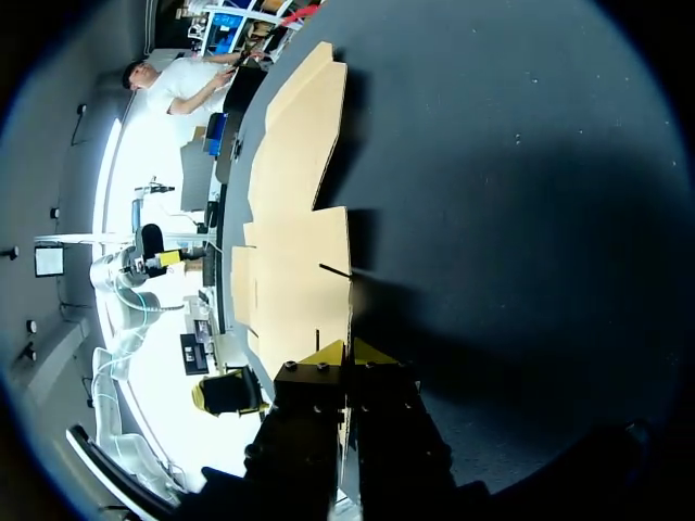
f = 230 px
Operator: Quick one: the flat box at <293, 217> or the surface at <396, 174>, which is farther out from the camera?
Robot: The flat box at <293, 217> sits farther back.
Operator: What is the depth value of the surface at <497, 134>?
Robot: About 2.5 inches from the camera.
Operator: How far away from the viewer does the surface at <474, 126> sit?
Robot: 2.8 inches.
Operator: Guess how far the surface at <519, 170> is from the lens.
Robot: I'd say 2.4 inches.
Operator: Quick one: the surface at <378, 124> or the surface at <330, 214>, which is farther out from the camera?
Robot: Looks like the surface at <330, 214>.
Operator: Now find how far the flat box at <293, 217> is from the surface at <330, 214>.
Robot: Best guess: 2.2 inches.
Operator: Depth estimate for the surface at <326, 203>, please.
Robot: Roughly 6.2 inches from the viewpoint.
